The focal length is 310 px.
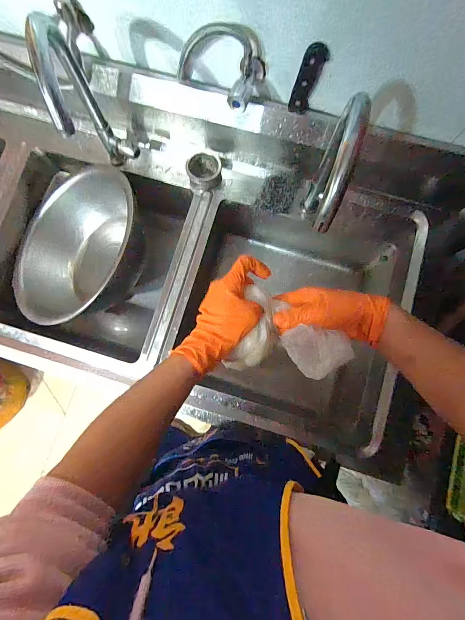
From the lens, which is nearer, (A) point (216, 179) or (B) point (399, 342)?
(B) point (399, 342)

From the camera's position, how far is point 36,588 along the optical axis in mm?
210

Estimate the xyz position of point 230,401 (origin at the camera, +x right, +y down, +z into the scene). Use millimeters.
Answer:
(-4, 188, 643)

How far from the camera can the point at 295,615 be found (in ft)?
0.646

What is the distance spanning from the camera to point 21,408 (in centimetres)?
152.0

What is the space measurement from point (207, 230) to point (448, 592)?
63.9 centimetres

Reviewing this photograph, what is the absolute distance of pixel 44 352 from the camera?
2.335 ft

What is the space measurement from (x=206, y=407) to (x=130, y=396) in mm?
316

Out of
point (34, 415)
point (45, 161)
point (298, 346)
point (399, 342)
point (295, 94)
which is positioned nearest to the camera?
point (399, 342)

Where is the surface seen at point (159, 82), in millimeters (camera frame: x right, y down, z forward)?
(-142, -446, 615)

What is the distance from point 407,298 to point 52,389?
1.590 metres

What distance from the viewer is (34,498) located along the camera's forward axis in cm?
27.5

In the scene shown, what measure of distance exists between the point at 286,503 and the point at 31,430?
1727mm

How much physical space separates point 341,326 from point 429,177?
505mm

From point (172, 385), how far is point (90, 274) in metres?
0.609

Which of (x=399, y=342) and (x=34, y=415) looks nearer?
(x=399, y=342)

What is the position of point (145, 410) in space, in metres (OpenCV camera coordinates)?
(-0.096, 0.111, 0.347)

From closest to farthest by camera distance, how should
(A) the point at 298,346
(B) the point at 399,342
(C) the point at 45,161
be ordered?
(B) the point at 399,342 → (A) the point at 298,346 → (C) the point at 45,161

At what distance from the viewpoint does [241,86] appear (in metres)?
0.523

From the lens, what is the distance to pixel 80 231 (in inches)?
33.58

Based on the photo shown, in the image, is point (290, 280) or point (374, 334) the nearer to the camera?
point (374, 334)

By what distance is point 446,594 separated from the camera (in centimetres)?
20.2

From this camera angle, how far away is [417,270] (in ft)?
2.169
